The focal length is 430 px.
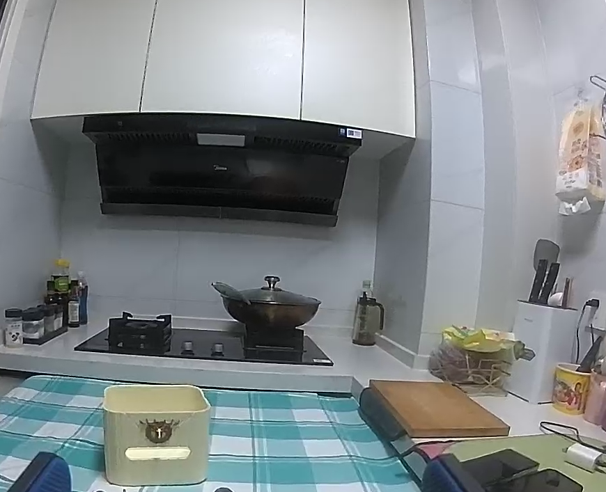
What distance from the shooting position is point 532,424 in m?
0.778

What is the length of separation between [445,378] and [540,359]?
282mm

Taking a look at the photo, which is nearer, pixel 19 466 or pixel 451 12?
pixel 19 466

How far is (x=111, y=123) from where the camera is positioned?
1216mm

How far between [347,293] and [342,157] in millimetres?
543

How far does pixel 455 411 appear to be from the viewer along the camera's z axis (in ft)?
2.562

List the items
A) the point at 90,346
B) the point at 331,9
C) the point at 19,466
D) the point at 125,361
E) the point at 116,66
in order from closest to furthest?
the point at 19,466, the point at 125,361, the point at 90,346, the point at 116,66, the point at 331,9

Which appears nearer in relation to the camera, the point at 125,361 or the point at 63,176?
the point at 125,361

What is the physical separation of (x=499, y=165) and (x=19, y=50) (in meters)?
1.483

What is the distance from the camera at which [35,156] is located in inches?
48.66

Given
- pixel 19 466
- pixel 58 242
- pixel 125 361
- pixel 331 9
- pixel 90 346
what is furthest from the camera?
pixel 58 242

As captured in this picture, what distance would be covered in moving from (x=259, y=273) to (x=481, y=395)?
951 mm

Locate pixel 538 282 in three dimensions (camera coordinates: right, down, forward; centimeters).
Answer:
(62.1, 6.6, 100.4)

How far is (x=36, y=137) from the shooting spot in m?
1.223

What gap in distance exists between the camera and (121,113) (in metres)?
1.217

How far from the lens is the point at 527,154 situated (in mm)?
1115

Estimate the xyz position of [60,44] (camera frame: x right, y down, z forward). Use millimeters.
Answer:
(-778, -738, 1184)

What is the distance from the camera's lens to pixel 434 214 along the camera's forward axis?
1.240 m

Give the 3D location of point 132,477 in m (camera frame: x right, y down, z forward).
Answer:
(-0.247, 0.335, 0.524)

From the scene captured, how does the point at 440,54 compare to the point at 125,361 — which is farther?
the point at 440,54

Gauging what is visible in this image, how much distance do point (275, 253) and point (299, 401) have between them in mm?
743

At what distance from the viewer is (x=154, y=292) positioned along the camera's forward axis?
5.165 feet

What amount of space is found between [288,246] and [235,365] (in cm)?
66.6
